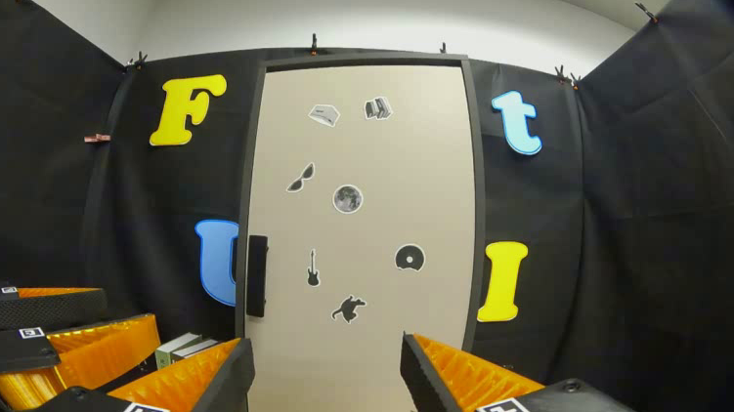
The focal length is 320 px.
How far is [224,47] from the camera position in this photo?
124.9cm

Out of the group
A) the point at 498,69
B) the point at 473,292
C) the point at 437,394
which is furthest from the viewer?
the point at 498,69

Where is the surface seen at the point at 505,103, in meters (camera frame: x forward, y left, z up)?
(1.059, -0.543, 0.434)

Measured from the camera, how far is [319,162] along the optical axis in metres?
0.494

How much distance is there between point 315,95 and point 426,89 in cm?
19.5

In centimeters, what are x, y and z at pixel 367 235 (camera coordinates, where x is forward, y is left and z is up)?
(46.9, -0.2, -5.1)

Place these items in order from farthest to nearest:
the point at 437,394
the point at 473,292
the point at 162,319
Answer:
the point at 162,319
the point at 473,292
the point at 437,394

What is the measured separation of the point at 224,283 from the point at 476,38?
155.7cm

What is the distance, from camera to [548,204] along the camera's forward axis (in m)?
0.998

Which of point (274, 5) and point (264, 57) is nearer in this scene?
point (264, 57)

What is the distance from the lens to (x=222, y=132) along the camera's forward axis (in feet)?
3.145

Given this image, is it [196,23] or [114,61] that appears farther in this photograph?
[196,23]

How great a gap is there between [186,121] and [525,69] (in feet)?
4.452

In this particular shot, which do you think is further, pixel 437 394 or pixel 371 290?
pixel 371 290

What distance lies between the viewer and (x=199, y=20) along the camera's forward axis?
1300 mm

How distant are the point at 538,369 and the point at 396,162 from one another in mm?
997

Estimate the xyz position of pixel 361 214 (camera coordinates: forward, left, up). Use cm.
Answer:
(47.5, 0.9, -1.4)

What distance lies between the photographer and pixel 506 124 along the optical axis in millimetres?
1045

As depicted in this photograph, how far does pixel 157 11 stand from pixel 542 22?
234.6 cm

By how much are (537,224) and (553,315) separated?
1.220 ft

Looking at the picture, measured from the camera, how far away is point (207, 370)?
99mm

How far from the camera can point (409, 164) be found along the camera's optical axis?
47.8cm

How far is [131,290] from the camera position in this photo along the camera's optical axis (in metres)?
0.836
